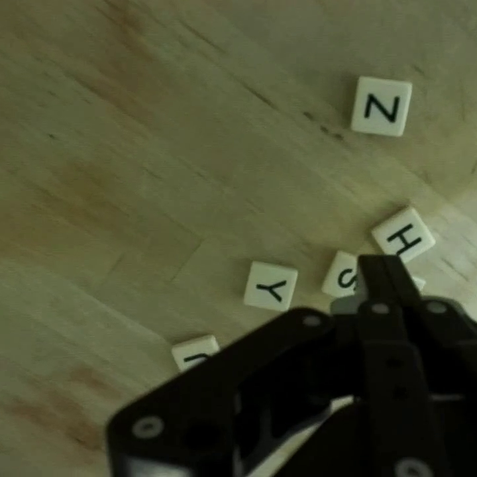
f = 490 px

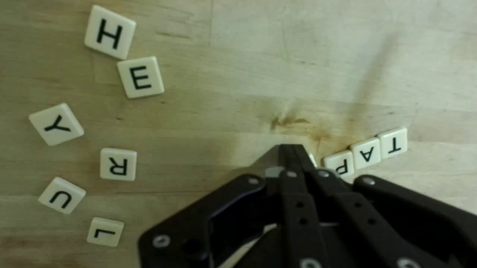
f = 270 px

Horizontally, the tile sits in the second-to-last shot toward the right.
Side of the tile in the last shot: left.
